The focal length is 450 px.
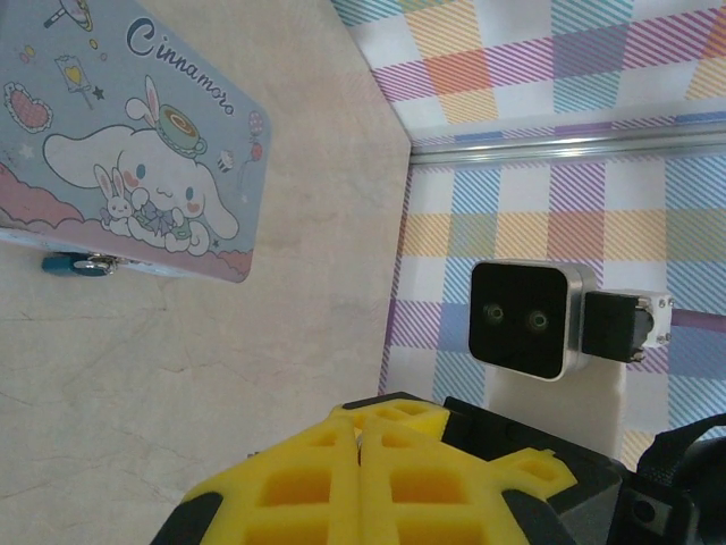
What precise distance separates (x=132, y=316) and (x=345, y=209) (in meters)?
0.352

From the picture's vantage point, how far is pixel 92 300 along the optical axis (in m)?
0.288

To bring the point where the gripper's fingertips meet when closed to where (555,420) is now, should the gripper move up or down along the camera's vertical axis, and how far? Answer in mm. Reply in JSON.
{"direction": "down", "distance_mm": 19}

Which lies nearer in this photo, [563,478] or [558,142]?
[563,478]

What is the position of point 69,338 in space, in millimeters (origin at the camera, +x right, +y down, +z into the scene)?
(-179, 40, 275)

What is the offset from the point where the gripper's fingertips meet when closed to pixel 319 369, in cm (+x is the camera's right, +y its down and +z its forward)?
(-4.8, 8.6, 47.2)

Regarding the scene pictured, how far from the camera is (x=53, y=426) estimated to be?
0.880 ft

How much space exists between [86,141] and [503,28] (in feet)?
1.820

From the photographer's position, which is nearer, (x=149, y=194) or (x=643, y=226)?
(x=149, y=194)

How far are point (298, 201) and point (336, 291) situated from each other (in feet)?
0.473

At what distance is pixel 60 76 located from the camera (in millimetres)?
193

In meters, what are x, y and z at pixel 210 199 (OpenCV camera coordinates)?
(-0.092, -0.047, 0.278)

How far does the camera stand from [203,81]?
268 millimetres

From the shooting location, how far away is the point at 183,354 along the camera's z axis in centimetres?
35.9

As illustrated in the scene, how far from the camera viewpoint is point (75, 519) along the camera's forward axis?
0.927 ft

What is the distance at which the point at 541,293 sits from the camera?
6.25 inches

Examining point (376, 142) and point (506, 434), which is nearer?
point (506, 434)

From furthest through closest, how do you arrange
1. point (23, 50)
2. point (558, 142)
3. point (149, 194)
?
point (558, 142)
point (149, 194)
point (23, 50)

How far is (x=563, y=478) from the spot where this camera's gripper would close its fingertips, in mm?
62

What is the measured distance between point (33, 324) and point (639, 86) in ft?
2.565

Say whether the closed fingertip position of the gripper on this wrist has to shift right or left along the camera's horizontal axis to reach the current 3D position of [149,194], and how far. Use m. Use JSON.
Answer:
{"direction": "left", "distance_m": 0.112}

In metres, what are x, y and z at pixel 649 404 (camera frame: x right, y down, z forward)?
(0.434, 0.194, 0.653)

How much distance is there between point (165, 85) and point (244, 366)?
26.8 centimetres

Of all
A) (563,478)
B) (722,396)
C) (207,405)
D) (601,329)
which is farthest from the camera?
(722,396)

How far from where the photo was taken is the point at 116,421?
30.7 cm

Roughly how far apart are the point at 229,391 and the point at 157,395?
8.4 centimetres

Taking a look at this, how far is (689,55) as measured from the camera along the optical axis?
0.582 meters
